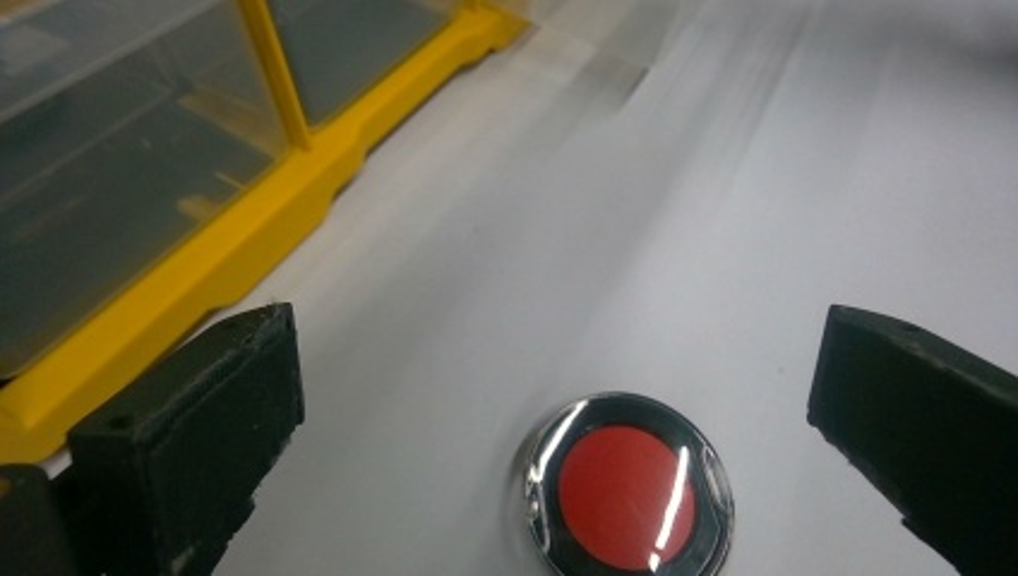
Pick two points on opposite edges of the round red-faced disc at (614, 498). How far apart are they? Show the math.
Actual span ≈ 4.0 cm
Opposite edges: (560, 498), (695, 498)
Span in pixels = 695 − 560 = 135 px
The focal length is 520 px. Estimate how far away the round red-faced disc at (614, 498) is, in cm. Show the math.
Distance = focal length × actual span ÷ span in pixels = 520 × 4.0 ÷ 135 = 15.4 cm
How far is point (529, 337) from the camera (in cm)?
19.2
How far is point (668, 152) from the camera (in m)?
0.250
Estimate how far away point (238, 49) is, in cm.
16.1
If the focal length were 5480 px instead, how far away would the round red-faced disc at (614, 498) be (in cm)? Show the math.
Distance = focal length × actual span ÷ span in pixels = 5480 × 4.0 ÷ 135 = 162.4 cm
